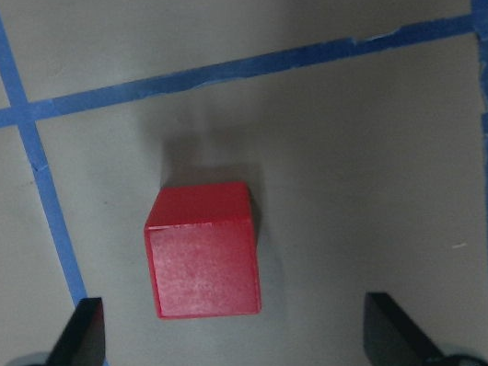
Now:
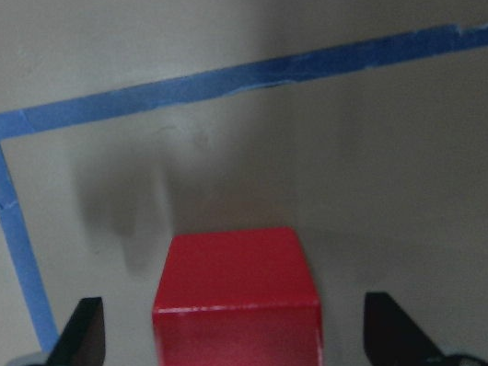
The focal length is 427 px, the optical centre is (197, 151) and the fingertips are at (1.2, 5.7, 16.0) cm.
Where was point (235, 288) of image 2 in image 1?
[200, 214]
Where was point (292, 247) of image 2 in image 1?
[242, 192]
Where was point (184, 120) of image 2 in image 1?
[165, 106]
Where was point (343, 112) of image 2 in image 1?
[277, 100]
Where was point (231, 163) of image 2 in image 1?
[199, 136]
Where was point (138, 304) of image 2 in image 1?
[136, 240]
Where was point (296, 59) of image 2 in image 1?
[243, 62]
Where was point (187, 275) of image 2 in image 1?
[168, 209]
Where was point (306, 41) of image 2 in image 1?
[250, 50]
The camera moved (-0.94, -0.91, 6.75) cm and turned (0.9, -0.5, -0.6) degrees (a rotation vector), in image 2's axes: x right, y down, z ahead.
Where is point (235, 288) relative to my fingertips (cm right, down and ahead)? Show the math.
In image 1: (200, 214)
Lens distortion: small
With the camera's turn undone = (200, 214) rotated by (-0.9, 0.5, 0.6) degrees = (203, 221)
Shift in y = 221 − 288 = -67 px
Pixels from centre = 221 − 151 = 70 px
Depth = (focal length × move down − pixels from centre × move ahead) / shift = (427 × (-0.91) − 70 × 6.75) / (-67) = (-388.57 − 472.5) / (-67) = -861.07 / (-67) = 12.9 cm
Right of the camera = (x − centre x) × depth / focal length = (235 − 197) × 12.9 / 427 = 1.1 cm
Down from the camera = (y − centre y) × depth / focal length = (288 − 151) × 12.9 / 427 = 4.1 cm
From the fingertips = (right, down, depth) − fingertips = (1.1, 4.1, 12.9) − (1.2, 5.7, 16.0) = (-0.1, -1.6, -3.1) cm
Between the fingers? no
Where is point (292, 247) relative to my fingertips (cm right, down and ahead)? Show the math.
In image 1: (242, 192)
Lens distortion: small
With the camera's turn undone = (242, 192) rotated by (-0.9, 0.5, 0.6) degrees = (245, 199)
Shift in y = 199 − 247 = -48 px
Pixels from centre = 199 − 151 = 48 px
Depth = (focal length × move down − pixels from centre × move ahead) / shift = (427 × (-0.91) − 48 × 6.75) / (-48) = (-388.57 − 324) / (-48) = -712.57 / (-48) = 14.8 cm
Right of the camera = (x − centre x) × depth / focal length = (292 − 197) × 14.8 / 427 = 3.3 cm
Down from the camera = (y − centre y) × depth / focal length = (247 − 151) × 14.8 / 427 = 3.3 cm
From the fingertips = (right, down, depth) − fingertips = (3.3, 3.3, 14.8) − (1.2, 5.7, 16.0) = (2.1, -2.4, -1.2) cm
Between the fingers? no
